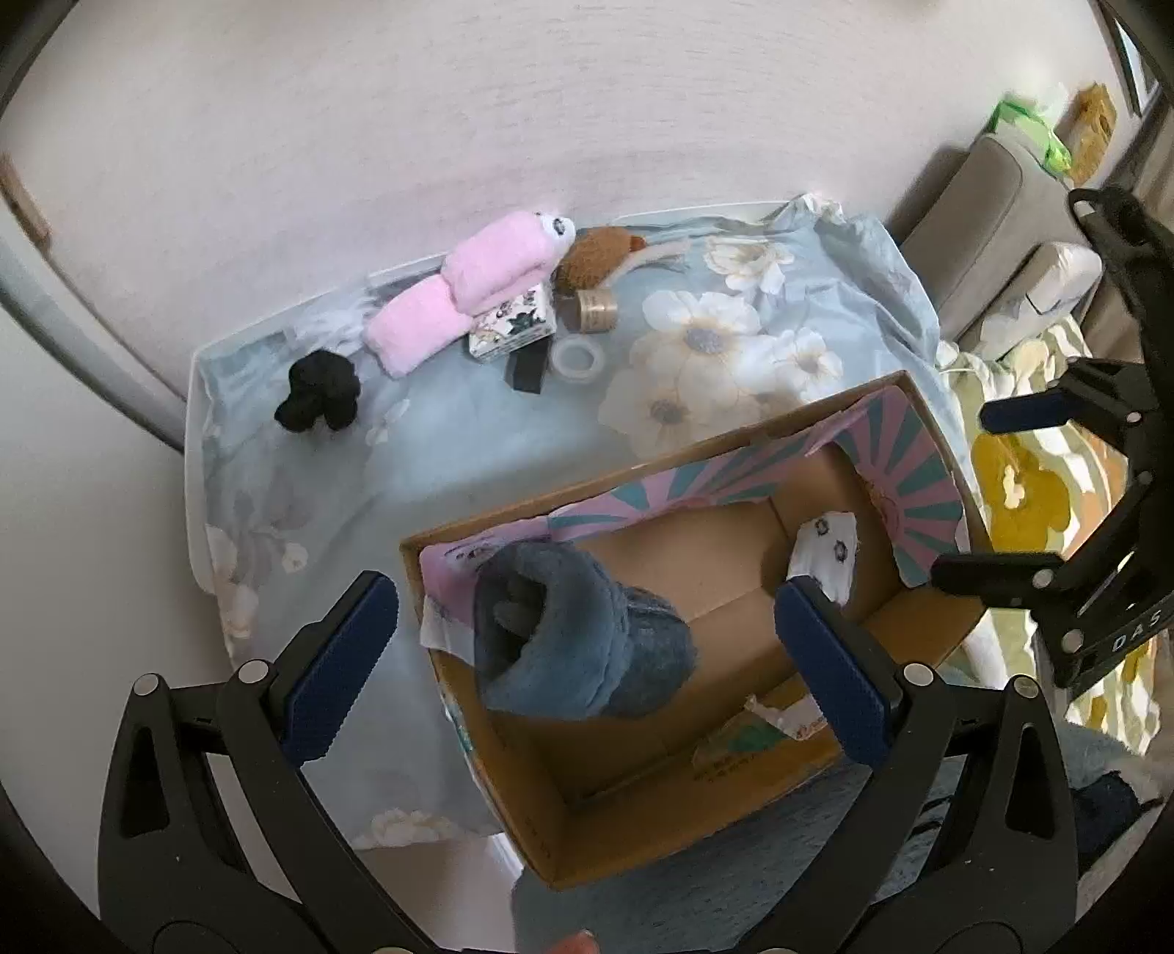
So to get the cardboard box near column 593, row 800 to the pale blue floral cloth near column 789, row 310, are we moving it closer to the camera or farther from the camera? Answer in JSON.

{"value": "farther"}

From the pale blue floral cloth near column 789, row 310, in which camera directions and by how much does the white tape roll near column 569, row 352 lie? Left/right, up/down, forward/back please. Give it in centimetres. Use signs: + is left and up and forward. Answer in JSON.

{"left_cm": 21.6, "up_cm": -7.2, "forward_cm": -6.3}

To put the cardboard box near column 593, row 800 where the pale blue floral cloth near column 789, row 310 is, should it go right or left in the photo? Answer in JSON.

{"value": "right"}

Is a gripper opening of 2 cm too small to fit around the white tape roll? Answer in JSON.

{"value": true}

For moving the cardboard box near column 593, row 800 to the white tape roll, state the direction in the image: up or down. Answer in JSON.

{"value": "up"}

